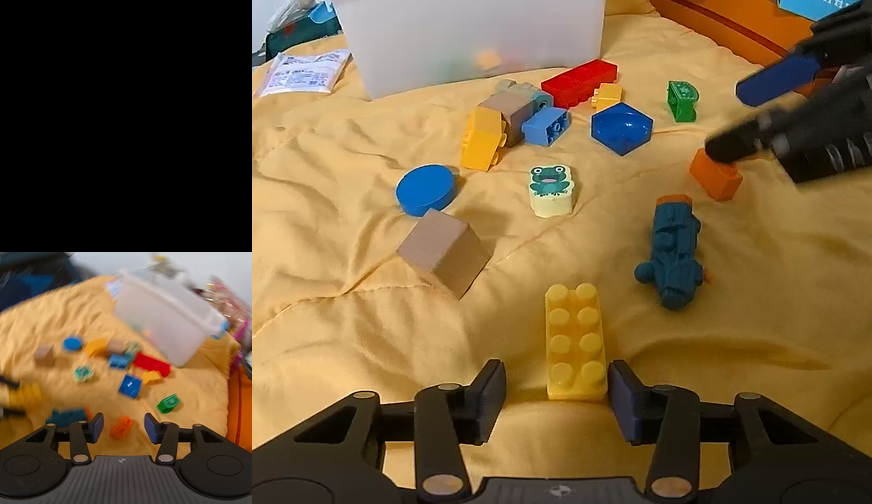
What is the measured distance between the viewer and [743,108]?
0.301 meters

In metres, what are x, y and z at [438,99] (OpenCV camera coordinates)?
(-0.108, -0.138, 0.313)

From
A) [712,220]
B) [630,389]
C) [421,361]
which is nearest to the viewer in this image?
[630,389]

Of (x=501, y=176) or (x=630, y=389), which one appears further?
(x=501, y=176)

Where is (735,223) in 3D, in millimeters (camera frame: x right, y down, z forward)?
(103, -18, 214)

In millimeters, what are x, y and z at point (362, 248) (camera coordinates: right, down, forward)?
(-116, -3, 204)

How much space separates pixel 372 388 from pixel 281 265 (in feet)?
0.377

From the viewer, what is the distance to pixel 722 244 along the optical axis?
20.4cm

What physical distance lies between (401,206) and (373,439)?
0.586 ft

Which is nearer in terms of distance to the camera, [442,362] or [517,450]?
[517,450]

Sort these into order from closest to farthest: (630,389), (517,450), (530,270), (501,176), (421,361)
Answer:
(630,389), (517,450), (421,361), (530,270), (501,176)

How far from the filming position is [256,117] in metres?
0.309

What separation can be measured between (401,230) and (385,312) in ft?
0.187

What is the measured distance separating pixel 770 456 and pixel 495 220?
0.614 feet

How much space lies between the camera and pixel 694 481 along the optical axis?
58 millimetres

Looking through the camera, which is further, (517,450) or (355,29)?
(355,29)

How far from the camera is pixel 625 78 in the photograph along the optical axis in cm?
33.8

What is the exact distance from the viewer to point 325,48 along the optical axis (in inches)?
15.47

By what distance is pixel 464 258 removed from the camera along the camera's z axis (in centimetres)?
17.9

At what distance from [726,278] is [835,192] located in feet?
0.463

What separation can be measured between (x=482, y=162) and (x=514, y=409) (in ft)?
0.523

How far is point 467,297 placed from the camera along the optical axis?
0.603 ft

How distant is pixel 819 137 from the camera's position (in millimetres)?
110
